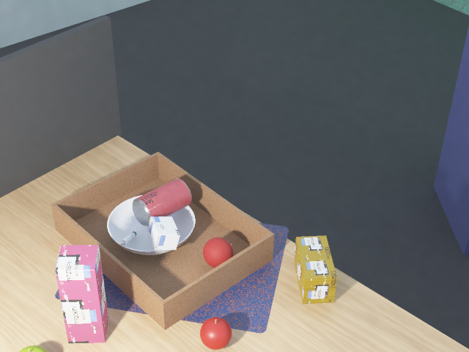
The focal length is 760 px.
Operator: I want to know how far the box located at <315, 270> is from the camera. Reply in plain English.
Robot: The box located at <315, 270> is at a depth of 1.54 m.
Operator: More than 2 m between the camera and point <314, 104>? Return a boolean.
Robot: true
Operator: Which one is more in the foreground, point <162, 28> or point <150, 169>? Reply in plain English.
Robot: Weighing point <162, 28> against point <150, 169> for camera distance, the nearer is point <150, 169>.
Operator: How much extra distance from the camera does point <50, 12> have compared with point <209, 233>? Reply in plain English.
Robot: Depth-wise, point <50, 12> exceeds point <209, 233> by 2.25 m.
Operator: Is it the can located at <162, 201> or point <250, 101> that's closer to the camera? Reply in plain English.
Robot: Of the can located at <162, 201> and point <250, 101>, the lower depth value goes to the can located at <162, 201>.
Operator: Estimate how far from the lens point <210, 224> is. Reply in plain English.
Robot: Point <210, 224> has a depth from the camera of 1.75 m.
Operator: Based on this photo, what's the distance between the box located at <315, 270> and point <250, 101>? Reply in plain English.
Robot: A string stretched from the box located at <315, 270> to point <250, 101> would measure 2.05 m.
